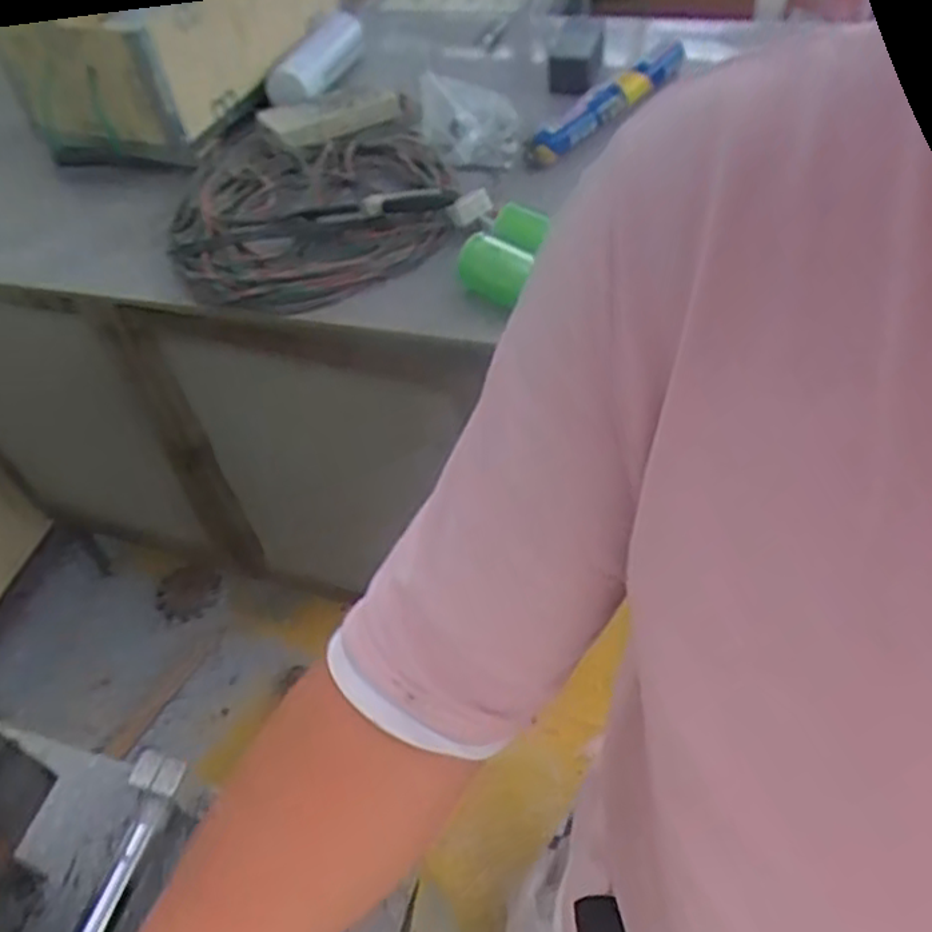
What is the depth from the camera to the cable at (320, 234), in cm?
97.8
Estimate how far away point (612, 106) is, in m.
0.999
